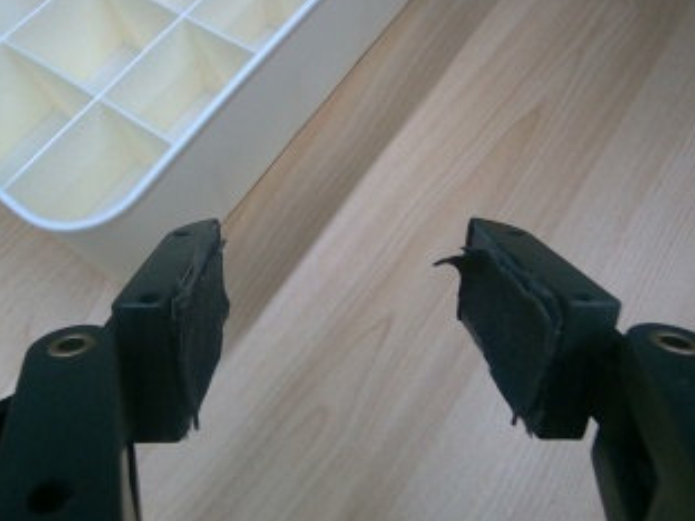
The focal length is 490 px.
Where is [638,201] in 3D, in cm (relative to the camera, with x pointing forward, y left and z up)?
(24.7, -14.1, 2.9)

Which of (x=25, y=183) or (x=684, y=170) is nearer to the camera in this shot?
(x=25, y=183)

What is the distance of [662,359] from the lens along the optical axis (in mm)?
72

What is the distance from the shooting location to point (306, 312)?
217 millimetres

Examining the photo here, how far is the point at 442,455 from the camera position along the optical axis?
19.7 centimetres

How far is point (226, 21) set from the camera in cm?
25.0

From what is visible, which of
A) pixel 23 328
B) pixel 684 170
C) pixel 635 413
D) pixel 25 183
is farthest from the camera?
pixel 684 170

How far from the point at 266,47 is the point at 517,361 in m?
0.142

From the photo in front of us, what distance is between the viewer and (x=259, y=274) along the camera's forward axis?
223 mm

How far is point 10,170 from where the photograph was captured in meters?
0.236

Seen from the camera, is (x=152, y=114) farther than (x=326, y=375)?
Yes

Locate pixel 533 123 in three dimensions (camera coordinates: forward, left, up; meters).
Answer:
(0.263, -0.097, 0.072)

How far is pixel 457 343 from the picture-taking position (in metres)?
0.215

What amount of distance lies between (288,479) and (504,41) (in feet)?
0.853

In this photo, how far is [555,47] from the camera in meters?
0.285

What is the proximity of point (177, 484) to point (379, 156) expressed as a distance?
177mm

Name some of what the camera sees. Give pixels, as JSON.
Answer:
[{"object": "tray", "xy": [76, 214]}]

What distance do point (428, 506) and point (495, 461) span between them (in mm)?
32
